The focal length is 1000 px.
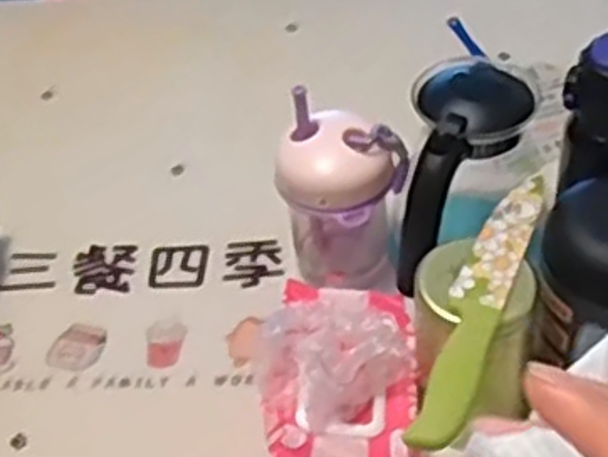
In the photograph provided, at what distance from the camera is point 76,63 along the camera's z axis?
115.2 centimetres

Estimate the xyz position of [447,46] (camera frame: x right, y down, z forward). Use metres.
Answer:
(0.161, -0.204, 1.117)

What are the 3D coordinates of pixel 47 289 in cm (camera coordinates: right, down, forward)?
(-23.1, 5.5, 90.9)

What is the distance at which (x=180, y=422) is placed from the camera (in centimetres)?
80.0

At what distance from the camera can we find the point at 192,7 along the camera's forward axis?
1193 mm

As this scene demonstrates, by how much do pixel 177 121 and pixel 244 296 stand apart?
261 millimetres

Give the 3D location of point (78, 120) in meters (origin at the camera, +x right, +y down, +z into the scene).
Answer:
(-0.247, -0.119, 1.094)

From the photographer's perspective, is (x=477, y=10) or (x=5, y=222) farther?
(x=477, y=10)

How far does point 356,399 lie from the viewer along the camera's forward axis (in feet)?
2.39

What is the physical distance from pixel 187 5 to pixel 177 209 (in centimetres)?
34.1

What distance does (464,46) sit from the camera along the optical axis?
111.4cm

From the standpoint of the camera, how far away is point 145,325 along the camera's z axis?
2.870ft

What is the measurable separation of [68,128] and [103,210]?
0.16 meters

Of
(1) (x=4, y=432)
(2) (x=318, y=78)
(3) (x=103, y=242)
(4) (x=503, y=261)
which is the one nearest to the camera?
(4) (x=503, y=261)

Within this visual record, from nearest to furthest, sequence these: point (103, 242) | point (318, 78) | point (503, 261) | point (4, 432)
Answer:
point (503, 261), point (4, 432), point (103, 242), point (318, 78)

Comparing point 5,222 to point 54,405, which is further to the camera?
point 5,222

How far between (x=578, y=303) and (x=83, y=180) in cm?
53.3

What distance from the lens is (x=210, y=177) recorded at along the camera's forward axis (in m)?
0.98

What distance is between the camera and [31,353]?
2.815 ft

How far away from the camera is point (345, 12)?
3.789 feet

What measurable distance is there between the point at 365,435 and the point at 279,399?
0.224ft

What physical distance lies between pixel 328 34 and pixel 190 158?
0.24m

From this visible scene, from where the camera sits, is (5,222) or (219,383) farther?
(5,222)
